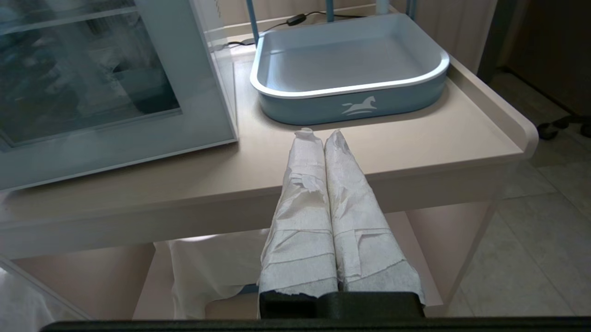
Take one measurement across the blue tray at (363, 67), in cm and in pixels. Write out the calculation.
True span ≈ 33.6 cm
Opposite edges: (251, 83), (449, 55)
Apparent span = √((449 - 251)² + (83 - 55)²) = 200 px
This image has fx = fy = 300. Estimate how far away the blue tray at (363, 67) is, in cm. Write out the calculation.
Depth = focal length · true span / apparent span = 300 · 33.6 / 200 = 50.4 cm
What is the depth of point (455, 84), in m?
0.532
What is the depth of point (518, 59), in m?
2.110
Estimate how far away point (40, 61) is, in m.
0.372
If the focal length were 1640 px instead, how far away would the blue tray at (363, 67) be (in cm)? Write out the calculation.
Depth = focal length · true span / apparent span = 1640 · 33.6 / 200 = 275.5 cm
